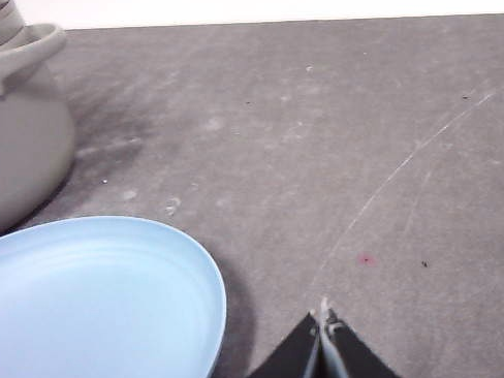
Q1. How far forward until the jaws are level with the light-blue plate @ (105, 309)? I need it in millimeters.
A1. about 125 millimeters

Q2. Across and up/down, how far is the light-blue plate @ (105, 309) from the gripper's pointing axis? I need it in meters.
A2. left by 0.127 meters, then down by 0.069 meters

